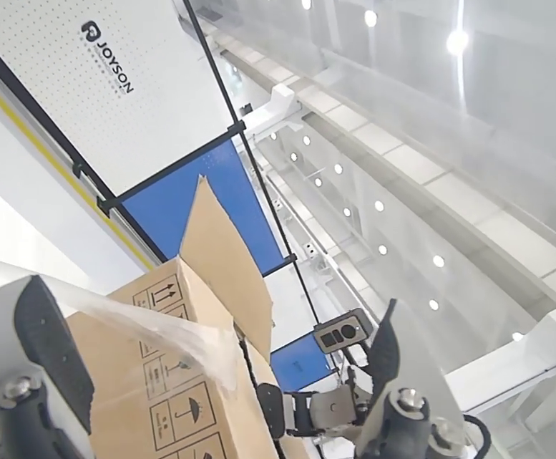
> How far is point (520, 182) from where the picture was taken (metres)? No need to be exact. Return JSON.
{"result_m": 7.4}
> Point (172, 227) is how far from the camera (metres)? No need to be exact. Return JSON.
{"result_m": 2.7}
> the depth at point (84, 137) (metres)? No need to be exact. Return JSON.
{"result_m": 2.1}
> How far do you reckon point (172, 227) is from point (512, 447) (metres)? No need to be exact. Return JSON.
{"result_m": 9.1}
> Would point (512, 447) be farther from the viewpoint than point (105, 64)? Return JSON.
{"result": true}
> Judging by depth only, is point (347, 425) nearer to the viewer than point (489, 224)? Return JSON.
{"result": true}
